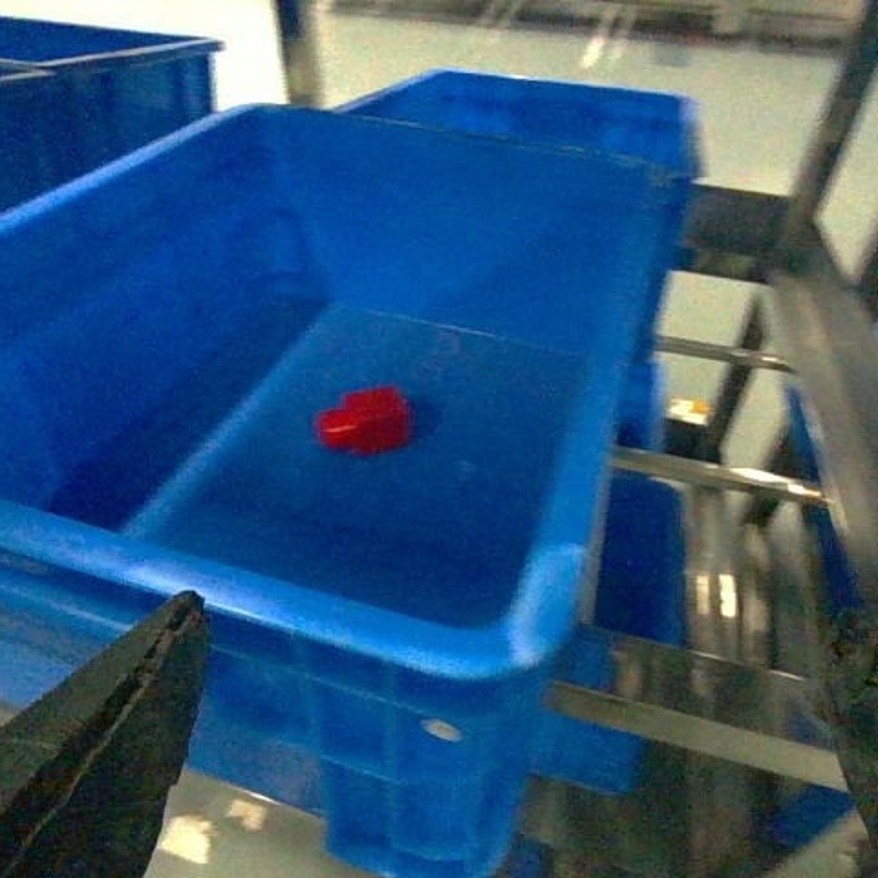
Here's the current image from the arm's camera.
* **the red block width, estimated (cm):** 4
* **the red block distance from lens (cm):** 49
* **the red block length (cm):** 6
